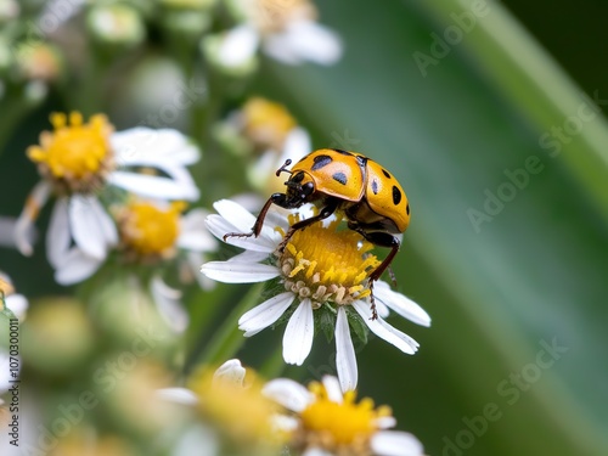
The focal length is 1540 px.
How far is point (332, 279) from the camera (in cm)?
7.6
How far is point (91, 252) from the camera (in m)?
0.079
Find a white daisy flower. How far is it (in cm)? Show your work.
Position in the image: (309, 285)
Edge pixels: (207, 221), (416, 348)
Apparent size = sqrt((416 - 207)^2 + (348 - 221)^2) = 245 px
Physical size ≈ 1.2 cm
Distance = focal length * physical size / apparent size = 1540 * 1.2 / 245 = 7.5 cm
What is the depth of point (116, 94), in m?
0.107
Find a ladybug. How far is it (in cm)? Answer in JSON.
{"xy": [345, 195], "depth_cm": 7.7}
